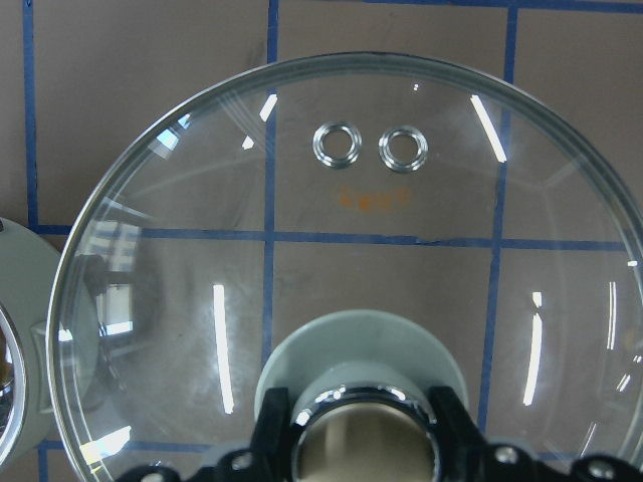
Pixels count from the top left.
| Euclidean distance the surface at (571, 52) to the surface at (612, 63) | 1.7 inches |
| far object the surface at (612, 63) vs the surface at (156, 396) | the surface at (612, 63) |
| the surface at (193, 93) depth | 18.3 inches |
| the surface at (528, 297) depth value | 18.8 inches |
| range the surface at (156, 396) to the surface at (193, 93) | 13.0 inches |
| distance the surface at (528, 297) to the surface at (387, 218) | 6.6 inches |
